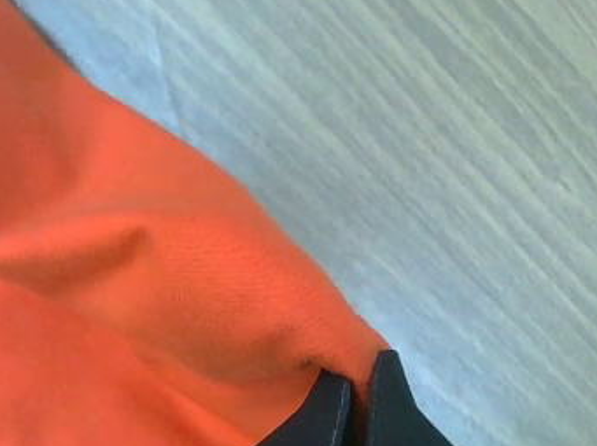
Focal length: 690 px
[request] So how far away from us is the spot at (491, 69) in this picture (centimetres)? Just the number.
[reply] 24
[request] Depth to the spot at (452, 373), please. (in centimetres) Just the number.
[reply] 23
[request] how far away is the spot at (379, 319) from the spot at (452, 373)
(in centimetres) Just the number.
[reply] 3
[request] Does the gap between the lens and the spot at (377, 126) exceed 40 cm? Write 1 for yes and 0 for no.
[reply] 0
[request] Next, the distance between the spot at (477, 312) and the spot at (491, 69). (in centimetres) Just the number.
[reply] 8
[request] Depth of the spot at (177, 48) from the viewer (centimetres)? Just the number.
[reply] 23
